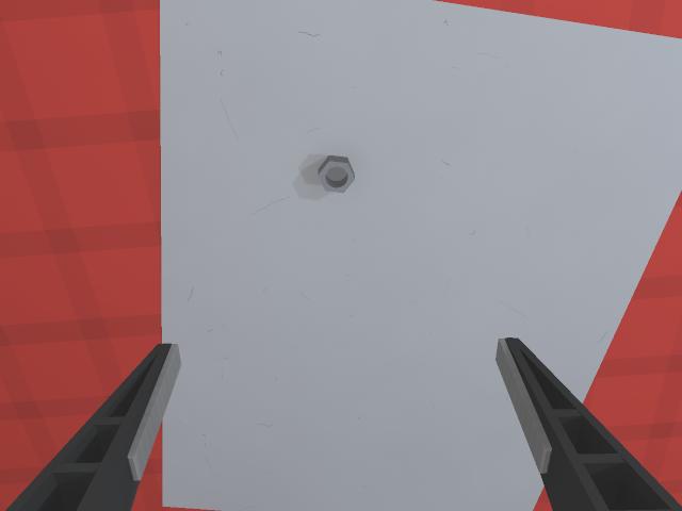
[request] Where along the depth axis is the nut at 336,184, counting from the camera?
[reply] Approx. 241 mm
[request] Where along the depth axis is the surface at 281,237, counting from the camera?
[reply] Approx. 257 mm
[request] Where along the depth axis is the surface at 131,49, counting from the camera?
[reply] Approx. 217 mm
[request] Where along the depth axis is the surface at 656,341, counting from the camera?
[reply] Approx. 291 mm
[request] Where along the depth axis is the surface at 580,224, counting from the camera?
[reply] Approx. 257 mm
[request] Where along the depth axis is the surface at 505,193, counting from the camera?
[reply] Approx. 249 mm
